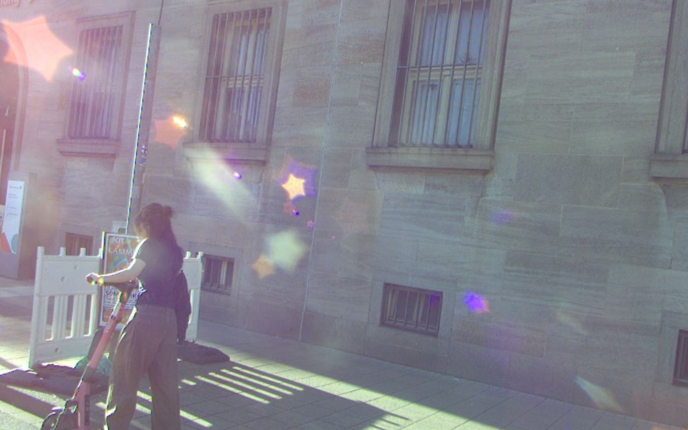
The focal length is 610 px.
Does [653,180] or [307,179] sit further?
[307,179]

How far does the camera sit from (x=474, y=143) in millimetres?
7665

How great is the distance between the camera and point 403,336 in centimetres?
747

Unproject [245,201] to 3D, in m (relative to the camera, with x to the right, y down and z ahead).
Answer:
(-1.45, -0.18, 9.10)

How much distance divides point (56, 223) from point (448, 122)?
7.87 meters

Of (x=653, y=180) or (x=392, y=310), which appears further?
(x=392, y=310)

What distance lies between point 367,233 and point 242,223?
7.01ft

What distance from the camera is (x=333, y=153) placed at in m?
8.34

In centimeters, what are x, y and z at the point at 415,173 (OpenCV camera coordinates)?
(90, -48, 768)

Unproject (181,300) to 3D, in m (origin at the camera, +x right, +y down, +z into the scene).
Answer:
(-1.10, 0.56, 4.14)

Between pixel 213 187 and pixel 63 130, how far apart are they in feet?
13.4

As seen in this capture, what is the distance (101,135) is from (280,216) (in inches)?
172

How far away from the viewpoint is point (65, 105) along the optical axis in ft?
38.3

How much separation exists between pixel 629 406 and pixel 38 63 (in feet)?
39.0

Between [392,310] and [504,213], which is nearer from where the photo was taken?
[504,213]

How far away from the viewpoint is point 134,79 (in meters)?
10.8

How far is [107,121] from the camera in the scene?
1089 cm

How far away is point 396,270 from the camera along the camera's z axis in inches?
301

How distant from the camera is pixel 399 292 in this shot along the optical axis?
26.0 feet

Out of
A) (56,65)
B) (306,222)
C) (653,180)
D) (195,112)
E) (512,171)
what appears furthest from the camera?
(56,65)

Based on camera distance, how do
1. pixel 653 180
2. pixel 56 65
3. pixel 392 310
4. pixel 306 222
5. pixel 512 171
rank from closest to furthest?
pixel 653 180 < pixel 512 171 < pixel 392 310 < pixel 306 222 < pixel 56 65

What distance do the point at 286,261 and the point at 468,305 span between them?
275 centimetres

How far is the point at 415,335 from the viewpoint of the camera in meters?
7.40
